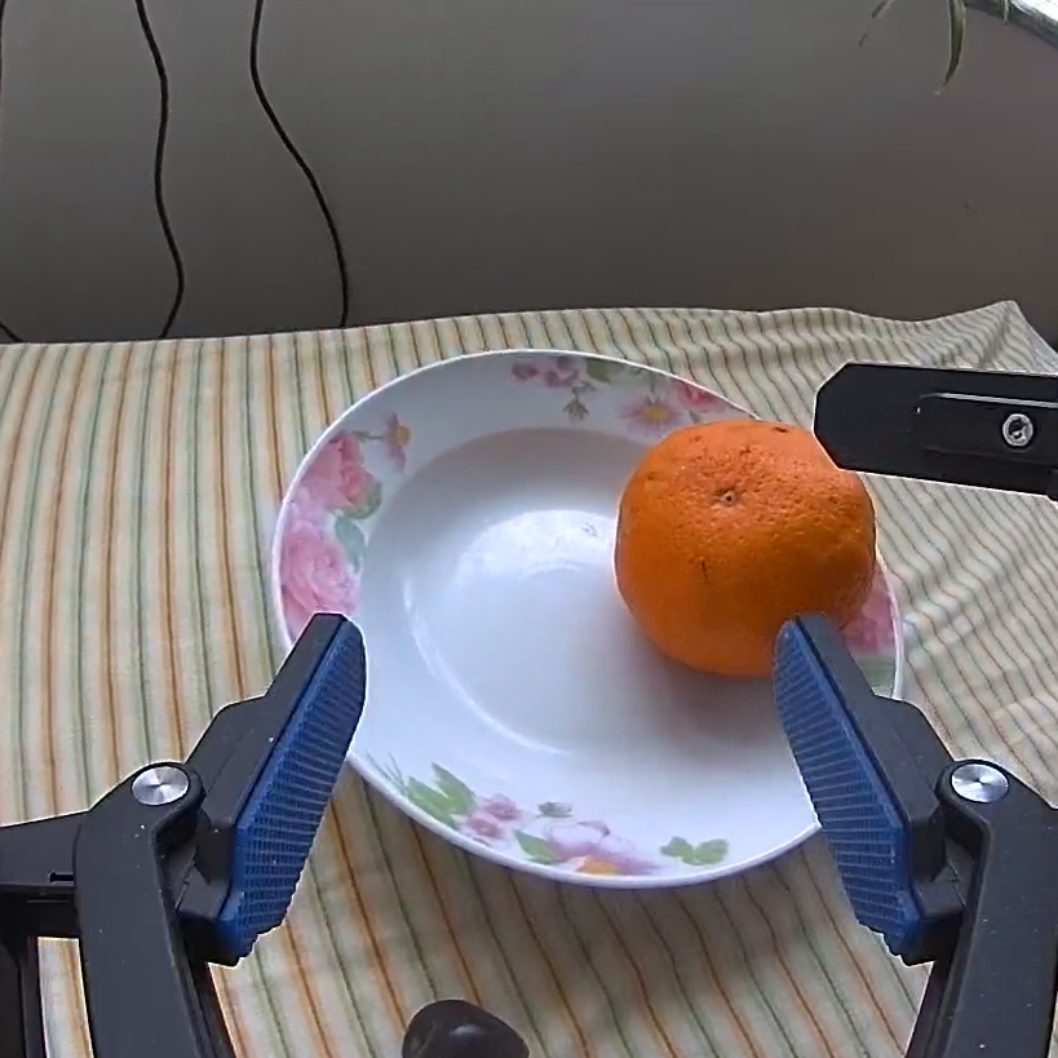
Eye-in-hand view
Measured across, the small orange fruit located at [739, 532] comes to 7 cm.
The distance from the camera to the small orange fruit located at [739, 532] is 19 cm.
